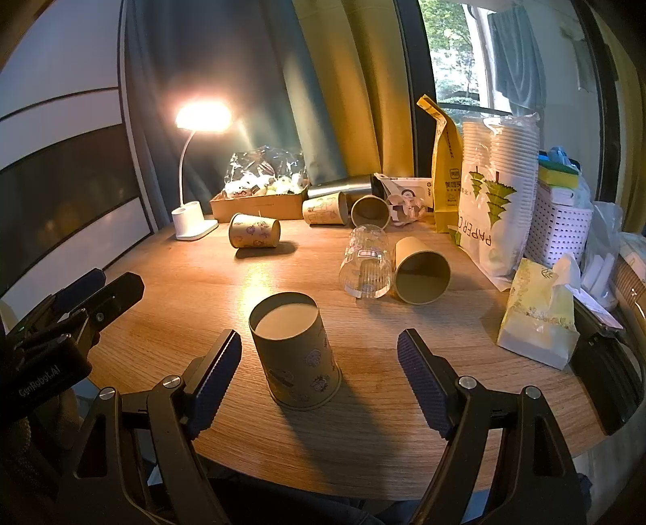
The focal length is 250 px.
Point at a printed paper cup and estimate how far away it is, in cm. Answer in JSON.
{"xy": [297, 351], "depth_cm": 16.2}
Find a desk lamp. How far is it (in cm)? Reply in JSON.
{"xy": [194, 218], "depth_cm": 57.8}
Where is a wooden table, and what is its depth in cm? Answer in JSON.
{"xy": [202, 283], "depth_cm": 38.8}
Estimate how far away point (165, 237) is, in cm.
61.4
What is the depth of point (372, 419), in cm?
17.4
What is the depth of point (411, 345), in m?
0.099
